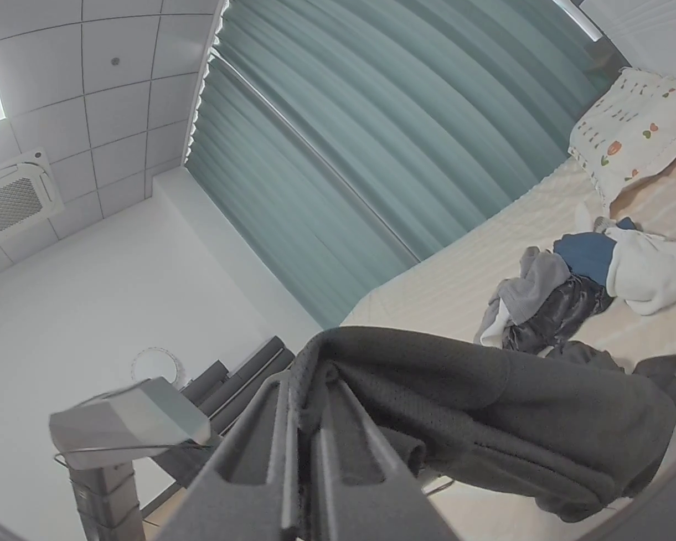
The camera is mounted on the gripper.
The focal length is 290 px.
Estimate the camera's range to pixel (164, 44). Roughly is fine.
159 centimetres.
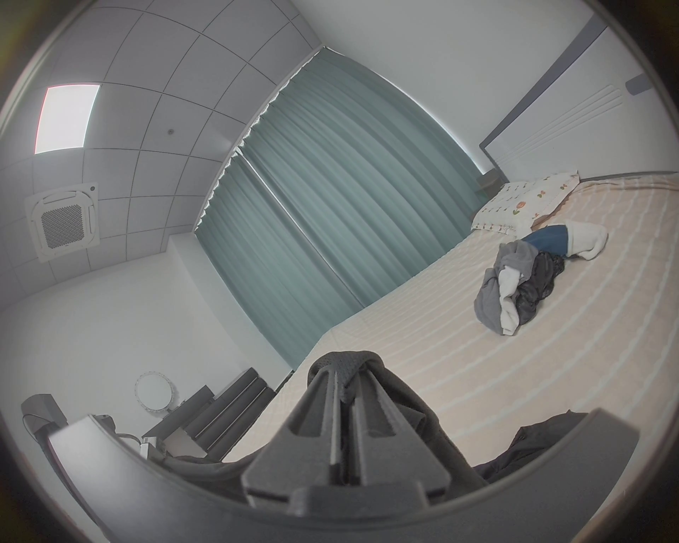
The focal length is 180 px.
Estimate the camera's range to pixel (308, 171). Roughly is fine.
175 centimetres.
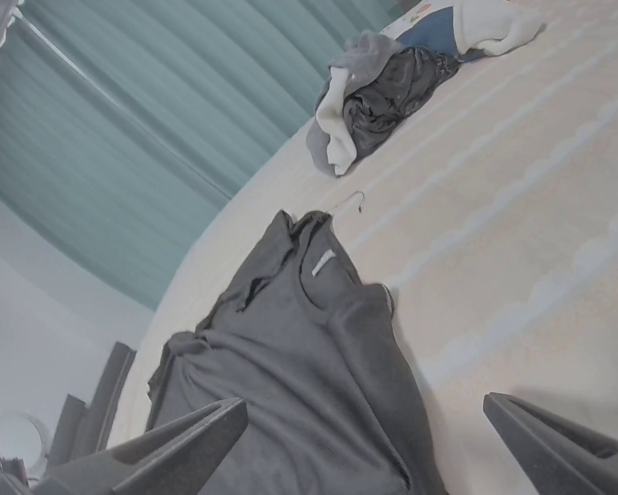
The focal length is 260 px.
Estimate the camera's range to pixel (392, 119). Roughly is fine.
36 centimetres.
